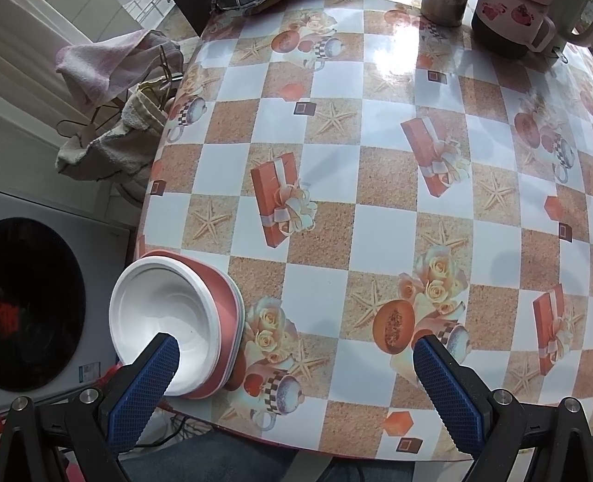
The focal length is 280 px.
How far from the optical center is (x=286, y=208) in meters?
0.298

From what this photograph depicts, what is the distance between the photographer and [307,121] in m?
0.311

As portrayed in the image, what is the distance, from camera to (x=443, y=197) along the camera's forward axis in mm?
268

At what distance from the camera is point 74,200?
2.841 feet

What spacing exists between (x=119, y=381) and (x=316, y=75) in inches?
14.40

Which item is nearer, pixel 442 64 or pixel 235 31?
pixel 442 64

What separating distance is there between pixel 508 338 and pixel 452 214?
0.149 metres

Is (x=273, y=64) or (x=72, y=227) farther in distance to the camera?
(x=72, y=227)

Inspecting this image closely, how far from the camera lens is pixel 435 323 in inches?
9.85

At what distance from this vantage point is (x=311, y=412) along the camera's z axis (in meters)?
0.256

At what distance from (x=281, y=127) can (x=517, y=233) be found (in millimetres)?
294

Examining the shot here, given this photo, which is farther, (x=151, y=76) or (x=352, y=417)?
(x=151, y=76)

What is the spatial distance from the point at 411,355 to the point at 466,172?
20.2 centimetres

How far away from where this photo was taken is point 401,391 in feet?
0.800

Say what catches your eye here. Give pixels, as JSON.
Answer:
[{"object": "washing machine", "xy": [16, 303]}]

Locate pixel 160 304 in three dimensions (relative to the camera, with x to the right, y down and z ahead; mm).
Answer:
(-142, 65, 270)

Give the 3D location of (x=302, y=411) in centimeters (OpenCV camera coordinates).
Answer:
(0.7, 17.5, 25.8)

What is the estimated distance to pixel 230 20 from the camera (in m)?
0.369
